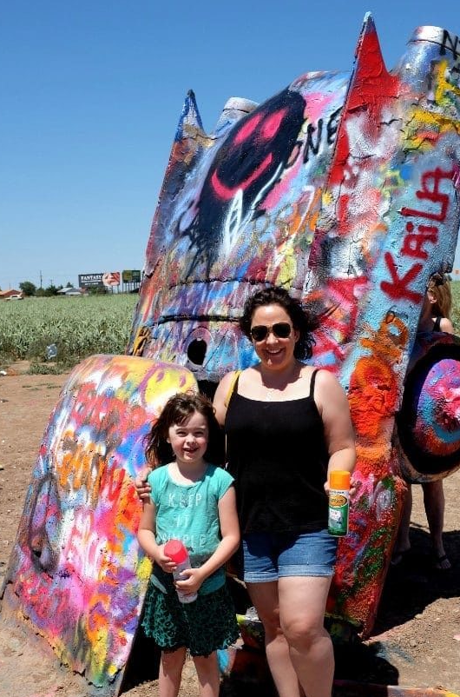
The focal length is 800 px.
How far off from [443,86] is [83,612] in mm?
3140

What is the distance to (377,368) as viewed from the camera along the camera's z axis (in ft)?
12.5

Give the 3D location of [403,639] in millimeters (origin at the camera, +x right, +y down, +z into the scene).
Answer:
(926, 1552, 4221)

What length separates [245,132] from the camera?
5.24 m

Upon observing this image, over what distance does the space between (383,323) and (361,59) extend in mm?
1312

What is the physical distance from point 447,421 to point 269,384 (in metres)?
1.38

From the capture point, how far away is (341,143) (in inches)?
155

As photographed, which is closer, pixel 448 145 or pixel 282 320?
pixel 282 320

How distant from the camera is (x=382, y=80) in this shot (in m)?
3.97

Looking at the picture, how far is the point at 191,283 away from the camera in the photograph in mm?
4999

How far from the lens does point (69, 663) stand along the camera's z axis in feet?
12.7

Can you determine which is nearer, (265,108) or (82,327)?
(265,108)

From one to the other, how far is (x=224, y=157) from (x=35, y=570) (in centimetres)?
286

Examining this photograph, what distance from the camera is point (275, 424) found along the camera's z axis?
3.03m

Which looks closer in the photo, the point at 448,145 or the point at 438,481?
the point at 448,145

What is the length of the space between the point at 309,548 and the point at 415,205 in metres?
1.80

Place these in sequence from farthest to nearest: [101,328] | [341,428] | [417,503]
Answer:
[101,328], [417,503], [341,428]

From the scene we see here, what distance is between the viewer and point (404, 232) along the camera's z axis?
12.7 feet

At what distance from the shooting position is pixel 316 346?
152 inches

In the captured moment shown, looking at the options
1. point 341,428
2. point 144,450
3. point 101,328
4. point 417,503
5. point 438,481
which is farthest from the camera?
point 101,328

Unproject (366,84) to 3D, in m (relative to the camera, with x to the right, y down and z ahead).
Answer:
(0.68, -1.30, 3.95)

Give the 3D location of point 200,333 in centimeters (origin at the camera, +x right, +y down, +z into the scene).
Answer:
(-17, -9, 465)

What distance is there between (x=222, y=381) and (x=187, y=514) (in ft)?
1.85
